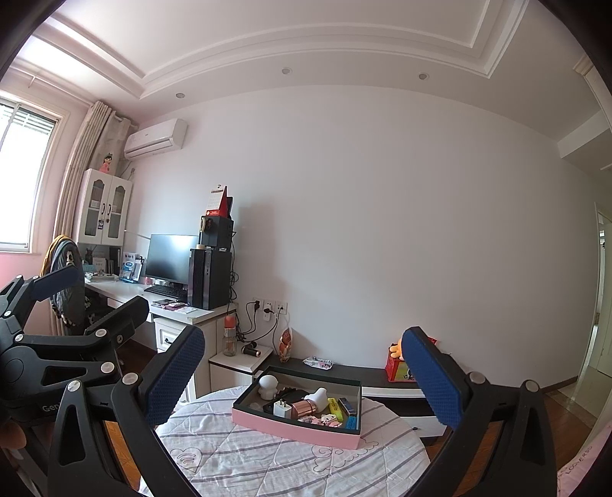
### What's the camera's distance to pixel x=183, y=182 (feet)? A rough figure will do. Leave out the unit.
6

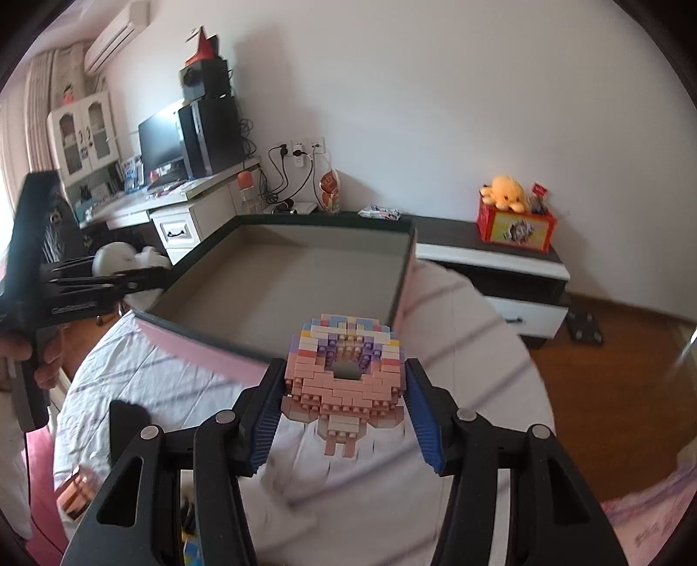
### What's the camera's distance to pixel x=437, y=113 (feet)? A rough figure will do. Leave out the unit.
3

